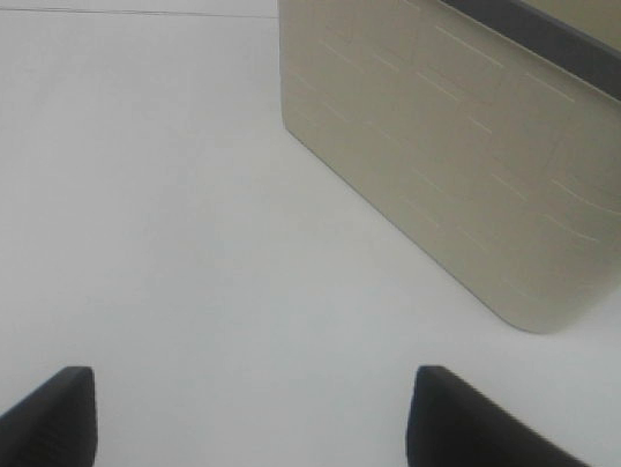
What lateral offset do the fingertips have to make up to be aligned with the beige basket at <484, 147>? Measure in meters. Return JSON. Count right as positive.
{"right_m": 0.143}
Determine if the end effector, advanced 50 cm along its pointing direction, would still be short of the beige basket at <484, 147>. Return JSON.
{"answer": false}
